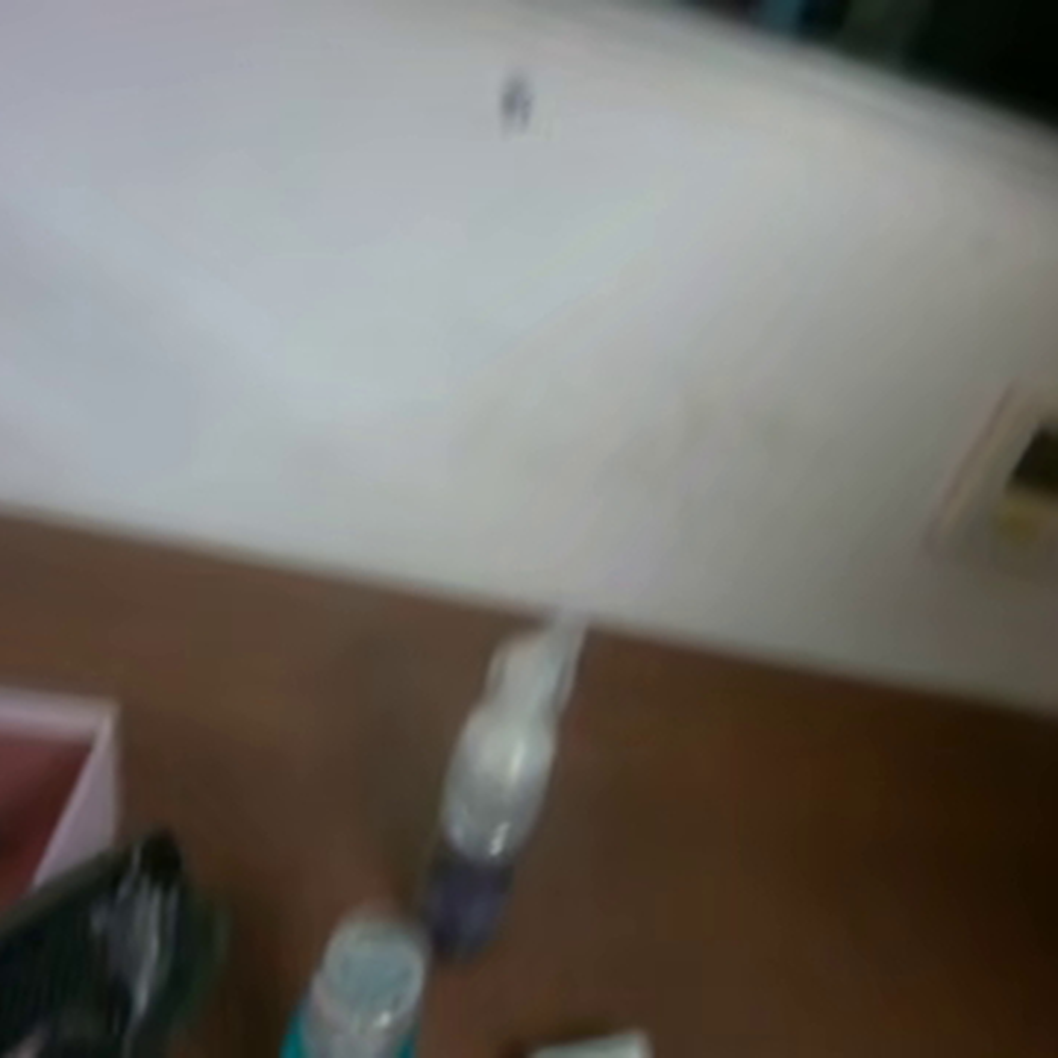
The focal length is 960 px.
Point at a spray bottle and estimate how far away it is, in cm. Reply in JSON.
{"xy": [501, 762], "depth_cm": 40.1}
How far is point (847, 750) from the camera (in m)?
0.662
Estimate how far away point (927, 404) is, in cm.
60.1
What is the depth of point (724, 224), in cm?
53.1
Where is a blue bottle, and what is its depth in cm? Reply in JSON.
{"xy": [365, 985], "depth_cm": 26.5}
